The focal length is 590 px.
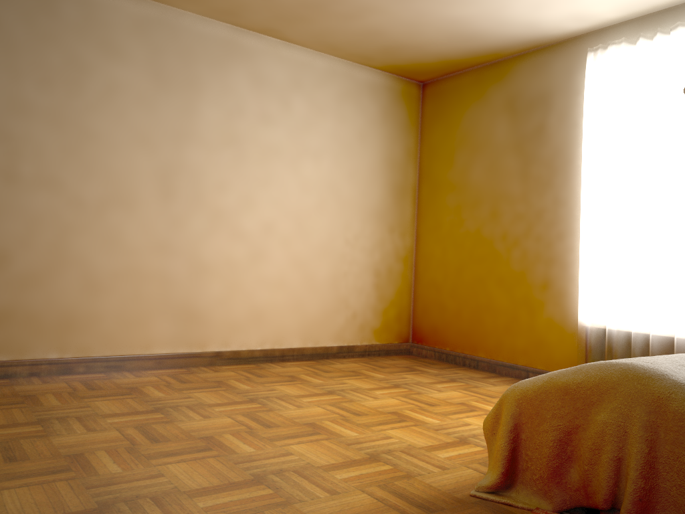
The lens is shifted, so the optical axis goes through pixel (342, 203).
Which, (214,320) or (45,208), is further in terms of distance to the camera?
(214,320)

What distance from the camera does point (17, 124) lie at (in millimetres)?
3515

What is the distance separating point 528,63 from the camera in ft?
14.9

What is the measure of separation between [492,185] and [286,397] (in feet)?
7.83

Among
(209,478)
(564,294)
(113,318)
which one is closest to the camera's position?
(209,478)

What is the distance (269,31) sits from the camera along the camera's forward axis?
4454 mm

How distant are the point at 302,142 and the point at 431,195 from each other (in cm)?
130

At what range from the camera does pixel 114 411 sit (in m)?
2.82

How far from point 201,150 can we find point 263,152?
0.50m

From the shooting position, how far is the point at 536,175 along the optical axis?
4374 mm

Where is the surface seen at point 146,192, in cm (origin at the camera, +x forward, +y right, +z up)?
(395, -131, 8)

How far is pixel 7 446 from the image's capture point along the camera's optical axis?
2.24 metres

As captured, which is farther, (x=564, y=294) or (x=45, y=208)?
(x=564, y=294)

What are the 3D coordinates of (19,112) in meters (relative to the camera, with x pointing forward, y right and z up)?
(3.52, -1.93, 0.54)

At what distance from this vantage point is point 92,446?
2.30 meters

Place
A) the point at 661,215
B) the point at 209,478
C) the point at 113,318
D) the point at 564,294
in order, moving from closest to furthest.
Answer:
the point at 209,478, the point at 661,215, the point at 113,318, the point at 564,294

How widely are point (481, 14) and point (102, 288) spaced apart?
10.0 feet

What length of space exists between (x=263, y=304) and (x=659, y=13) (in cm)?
333

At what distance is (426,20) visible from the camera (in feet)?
13.5

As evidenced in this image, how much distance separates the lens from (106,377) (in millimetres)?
3579

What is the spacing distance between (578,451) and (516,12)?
9.58 ft

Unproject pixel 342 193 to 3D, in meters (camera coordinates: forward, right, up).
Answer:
(4.91, 0.00, 0.09)

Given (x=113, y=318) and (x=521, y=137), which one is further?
(x=521, y=137)
